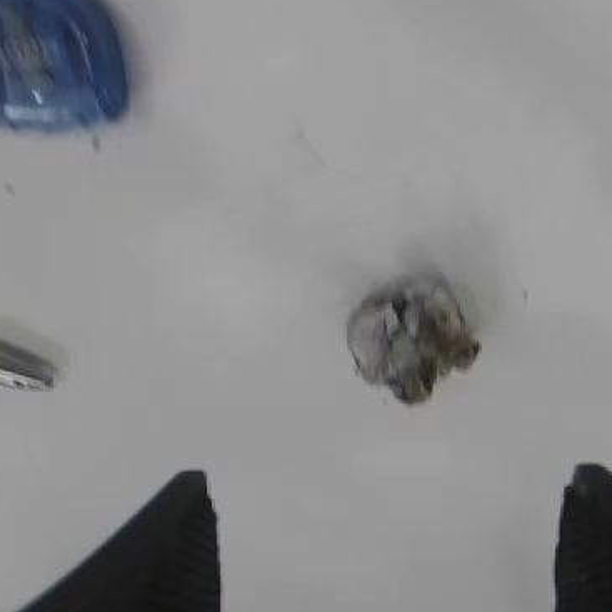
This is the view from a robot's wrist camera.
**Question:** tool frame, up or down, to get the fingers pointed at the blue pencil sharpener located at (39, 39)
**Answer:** Shift up.

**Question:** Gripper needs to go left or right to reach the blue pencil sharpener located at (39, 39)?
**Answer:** Going by the photo, left.

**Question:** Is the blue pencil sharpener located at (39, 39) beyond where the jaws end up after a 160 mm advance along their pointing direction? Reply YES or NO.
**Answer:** NO

